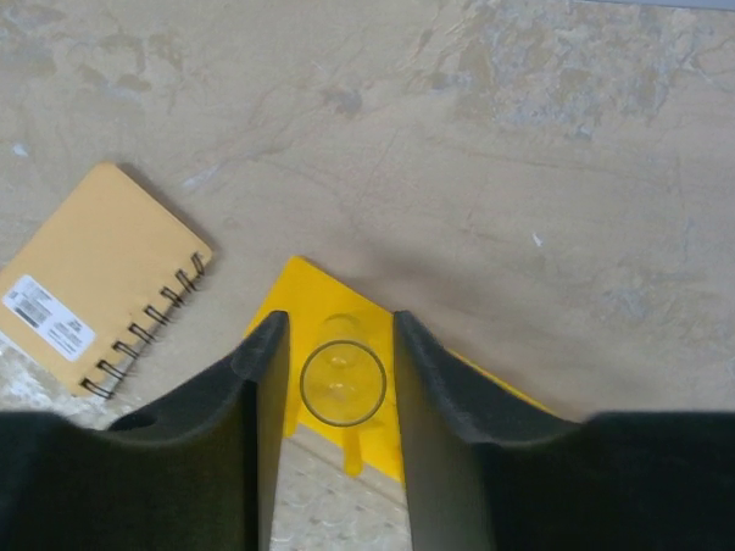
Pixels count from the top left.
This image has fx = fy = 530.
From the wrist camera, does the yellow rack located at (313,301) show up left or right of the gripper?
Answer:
Left
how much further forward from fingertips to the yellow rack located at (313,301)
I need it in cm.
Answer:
~3.6 centimeters
